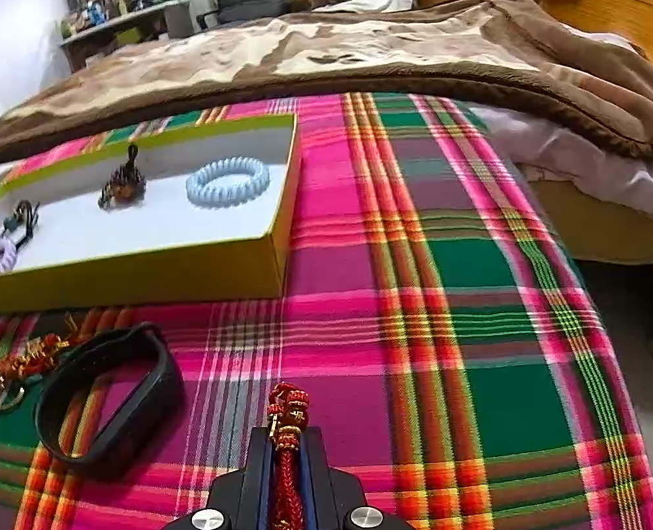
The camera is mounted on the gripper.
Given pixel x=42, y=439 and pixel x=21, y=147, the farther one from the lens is pixel x=21, y=147.
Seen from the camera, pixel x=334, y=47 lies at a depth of 95 cm.
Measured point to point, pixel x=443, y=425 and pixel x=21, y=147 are 75 cm apart.
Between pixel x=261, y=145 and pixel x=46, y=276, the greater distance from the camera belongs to pixel x=261, y=145.
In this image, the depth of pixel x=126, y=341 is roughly 14 cm.
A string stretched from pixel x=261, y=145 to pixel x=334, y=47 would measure 84 cm.
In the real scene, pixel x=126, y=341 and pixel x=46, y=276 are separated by 7 cm, point to point.
